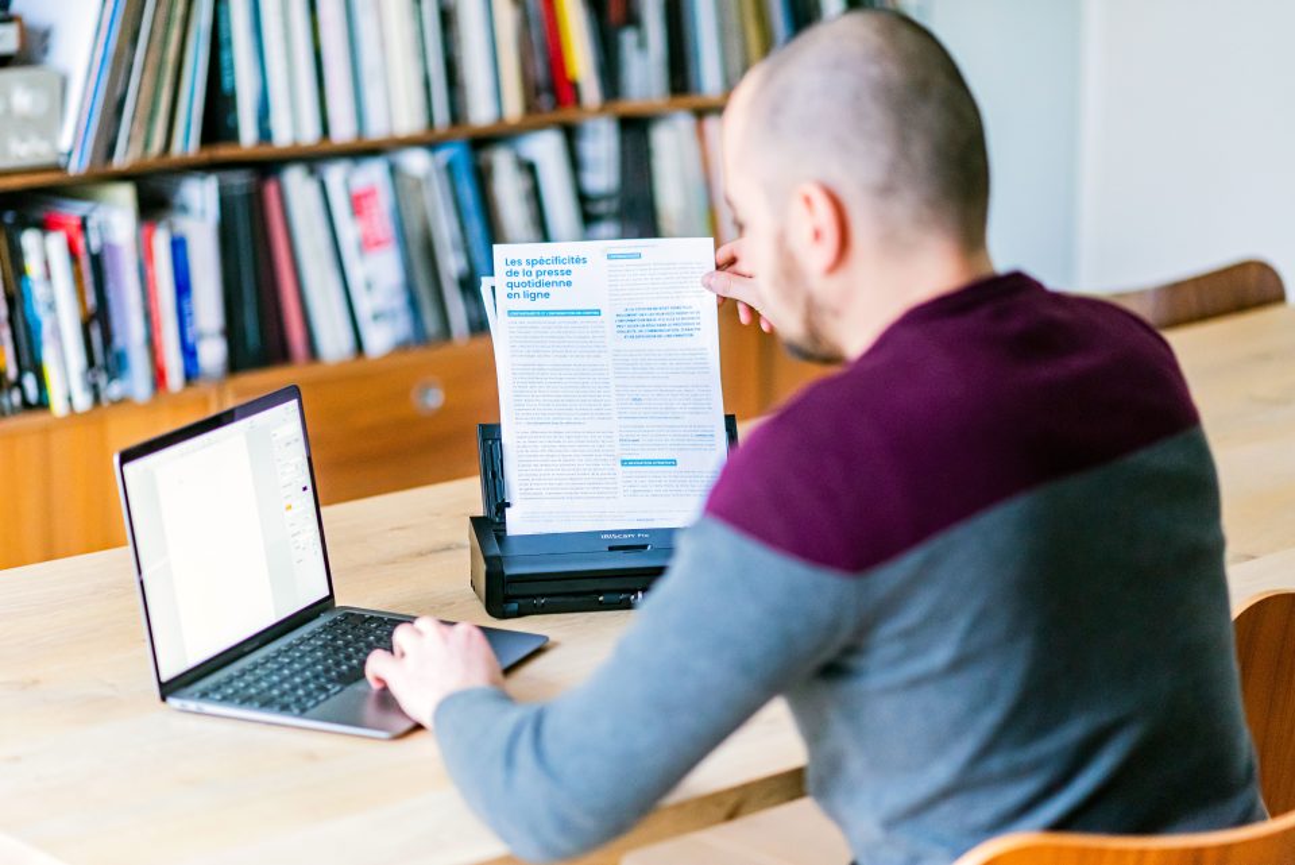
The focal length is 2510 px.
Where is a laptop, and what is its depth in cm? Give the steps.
Location: (254, 576)
Edges: (165, 435), (359, 734)
Span in the image = √((359 - 165)² + (734 - 435)²) = 356 px
Physical span ≈ 29.4 cm
Depth = focal length · physical span / span in the image = 2510 · 29.4 / 356 = 207.3 cm
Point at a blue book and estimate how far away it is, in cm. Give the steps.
Location: (470, 223)
Edges: (459, 142), (484, 328)
Span in the image = √((484 - 459)² + (328 - 142)²) = 188 px
Physical span ≈ 27.7 cm
Depth = focal length · physical span / span in the image = 2510 · 27.7 / 188 = 369.8 cm
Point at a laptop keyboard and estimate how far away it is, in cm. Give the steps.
Location: (305, 667)
Edges: (197, 696), (397, 624)
Span in the image = √((397 - 197)² + (696 - 624)²) = 213 px
Physical span ≈ 17.5 cm
Depth = focal length · physical span / span in the image = 2510 · 17.5 / 213 = 206.2 cm
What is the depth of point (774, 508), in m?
1.68
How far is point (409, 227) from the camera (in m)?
3.65
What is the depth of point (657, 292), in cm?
221.6
